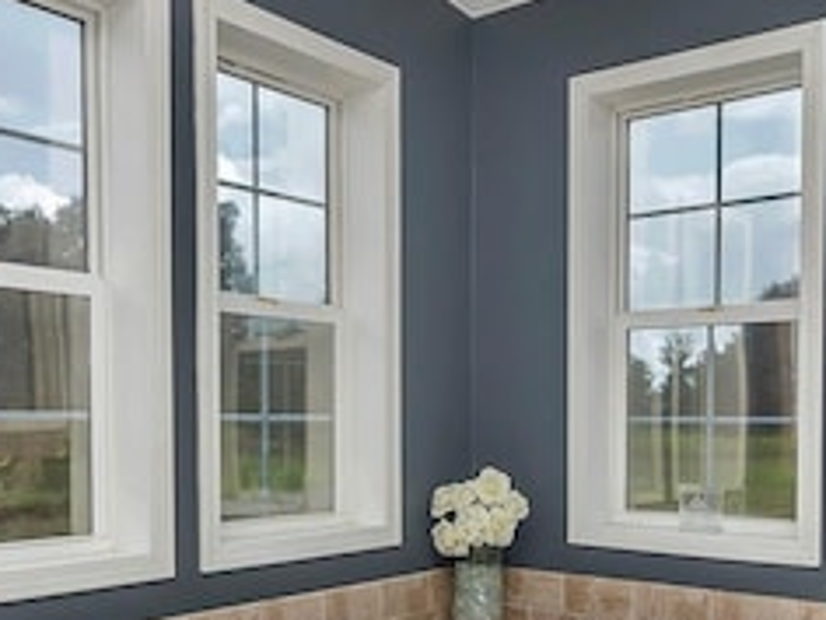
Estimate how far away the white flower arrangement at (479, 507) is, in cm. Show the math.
Opposite edges: (428, 511), (529, 511)
True span: about 29.8 cm
Span in the image = 529 - 428 = 101 px
Focal length: about 980 px
Depth = focal length * true span / span in the image = 980 * 29.8 / 101 = 289.1 cm
